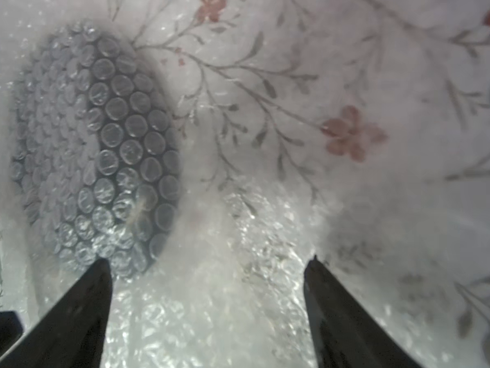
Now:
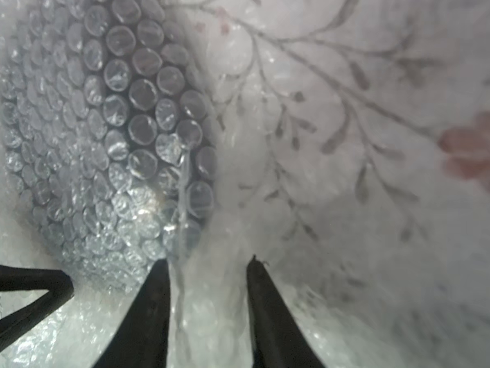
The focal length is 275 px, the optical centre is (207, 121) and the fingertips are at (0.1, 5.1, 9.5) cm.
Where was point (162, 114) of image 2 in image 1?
[134, 125]
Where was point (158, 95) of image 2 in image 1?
[129, 110]
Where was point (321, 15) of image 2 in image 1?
[242, 49]
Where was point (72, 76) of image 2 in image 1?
[67, 97]
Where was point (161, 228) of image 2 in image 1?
[139, 218]
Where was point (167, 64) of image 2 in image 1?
[137, 90]
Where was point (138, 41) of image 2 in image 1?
[117, 69]
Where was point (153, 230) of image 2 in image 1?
[134, 220]
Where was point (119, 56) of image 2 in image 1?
[101, 80]
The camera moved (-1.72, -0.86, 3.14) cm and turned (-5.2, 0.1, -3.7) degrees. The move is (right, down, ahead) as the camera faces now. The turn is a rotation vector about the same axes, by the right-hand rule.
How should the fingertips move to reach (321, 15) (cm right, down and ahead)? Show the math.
Same point in image 1: (242, 49)
Lens distortion: small
With the camera's turn undone = (242, 49) rotated by (5.2, -0.1, 3.7) degrees = (248, 24)
Shift in x = 248 - 321 = -73 px
Pixels from centre = 248 - 207 = 41 px
Depth = (focal length × move right - pixels from centre × move ahead) / shift = (275 × (-1.72) - 41 × 3.14) / (-73) = (-473 - 128.74) / (-73) = -601.74 / (-73) = 8.2 cm
Right of the camera ≈ 3.4 cm
Down from the camera ≈ -3.0 cm
Offset = (right, down, depth) - fingertips = (3.4, -3.0, 8.2) - (0.1, 5.1, 9.5) = (3.3, -8.1, -1.3) cm
Between the fingers? no
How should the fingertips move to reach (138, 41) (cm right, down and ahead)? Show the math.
Same point in image 1: (117, 69)
Lens distortion: small, but non-square pixels can throw off triangulation
Depth ≈ 10.9 cm
Right of the camera ≈ -2.7 cm
Down from the camera ≈ -3.0 cm
Offset = (right, down, depth) - fingertips = (-2.7, -3.0, 10.9) - (0.1, 5.1, 9.5) = (-2.8, -8.1, 1.4) cm
Between the fingers? no
